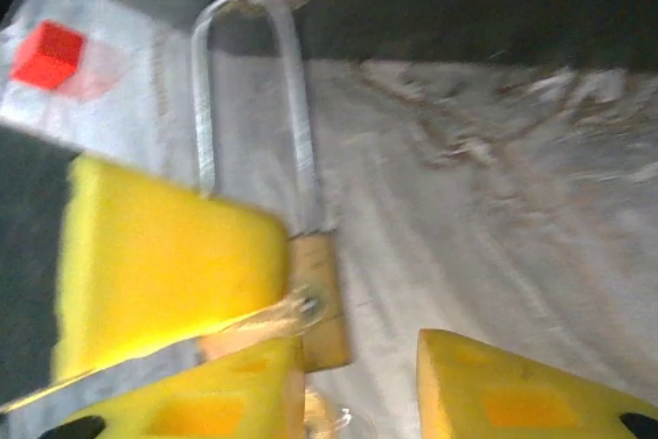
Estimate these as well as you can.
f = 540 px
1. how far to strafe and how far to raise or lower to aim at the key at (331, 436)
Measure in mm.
The lateral and vertical move bringing the gripper in line with the key at (331, 436) is 7 mm left and 55 mm down.
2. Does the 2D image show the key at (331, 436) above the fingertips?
No.
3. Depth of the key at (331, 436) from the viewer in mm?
The photo places the key at (331, 436) at a depth of 140 mm.
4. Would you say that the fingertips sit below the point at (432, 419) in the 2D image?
No.
